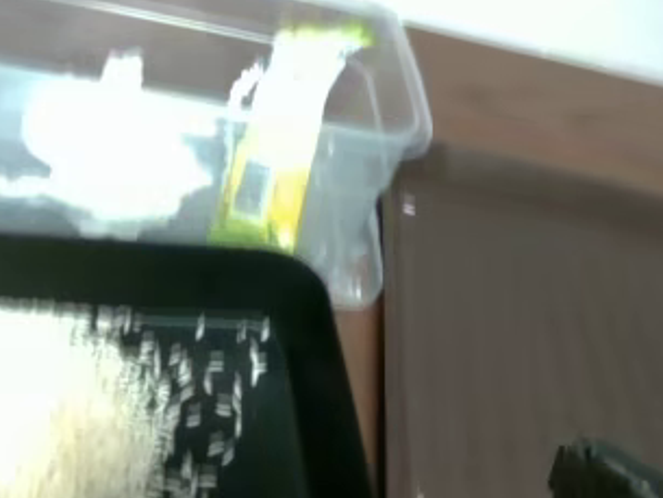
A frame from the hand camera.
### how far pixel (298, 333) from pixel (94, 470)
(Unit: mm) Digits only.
105

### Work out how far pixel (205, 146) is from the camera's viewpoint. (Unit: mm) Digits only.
285

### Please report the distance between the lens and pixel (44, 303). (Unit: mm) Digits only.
298

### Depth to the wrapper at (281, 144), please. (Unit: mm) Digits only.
285

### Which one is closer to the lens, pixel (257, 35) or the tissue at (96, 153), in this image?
tissue at (96, 153)

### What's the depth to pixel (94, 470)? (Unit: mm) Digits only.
256

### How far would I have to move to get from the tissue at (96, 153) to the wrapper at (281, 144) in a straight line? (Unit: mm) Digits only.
78

